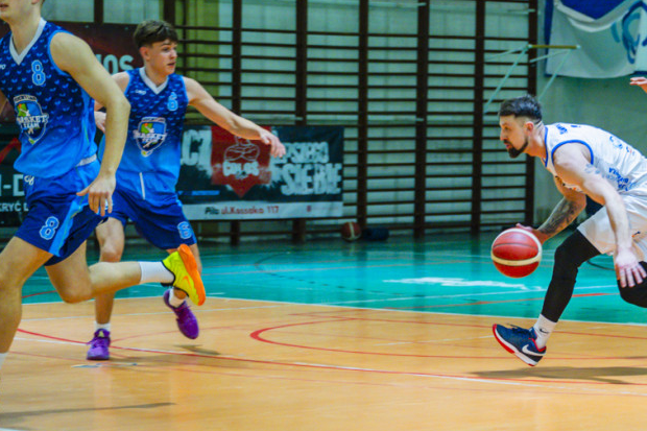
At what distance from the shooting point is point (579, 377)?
6869 millimetres

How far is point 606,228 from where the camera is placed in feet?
22.6

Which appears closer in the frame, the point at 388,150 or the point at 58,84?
the point at 58,84

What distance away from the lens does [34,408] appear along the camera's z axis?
236 inches

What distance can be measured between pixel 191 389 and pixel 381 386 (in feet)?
2.75

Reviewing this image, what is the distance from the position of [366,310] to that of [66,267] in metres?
4.16

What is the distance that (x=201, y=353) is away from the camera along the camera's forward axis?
7.83 m

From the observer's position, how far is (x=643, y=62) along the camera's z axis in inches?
761

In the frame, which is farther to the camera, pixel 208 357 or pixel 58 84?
pixel 208 357

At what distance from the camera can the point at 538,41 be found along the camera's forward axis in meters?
20.9

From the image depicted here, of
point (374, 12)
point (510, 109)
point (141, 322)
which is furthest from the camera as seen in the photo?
point (374, 12)

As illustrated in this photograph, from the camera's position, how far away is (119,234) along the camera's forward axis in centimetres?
793

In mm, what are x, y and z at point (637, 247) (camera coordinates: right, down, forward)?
(1520, 157, 7093)

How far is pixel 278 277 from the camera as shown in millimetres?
13040

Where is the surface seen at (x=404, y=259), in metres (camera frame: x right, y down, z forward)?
(0.83, 0.45, 15.19)

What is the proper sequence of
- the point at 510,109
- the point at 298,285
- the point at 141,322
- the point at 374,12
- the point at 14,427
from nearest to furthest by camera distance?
the point at 14,427
the point at 510,109
the point at 141,322
the point at 298,285
the point at 374,12

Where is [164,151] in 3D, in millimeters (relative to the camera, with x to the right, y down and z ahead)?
(-847, -339, 7922)

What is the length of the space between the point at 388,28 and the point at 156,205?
1206cm

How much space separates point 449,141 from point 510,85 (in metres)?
1.31

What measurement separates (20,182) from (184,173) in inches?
76.3

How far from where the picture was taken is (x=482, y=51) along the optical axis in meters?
19.9

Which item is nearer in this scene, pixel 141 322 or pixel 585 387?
pixel 585 387

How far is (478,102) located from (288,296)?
31.2 feet
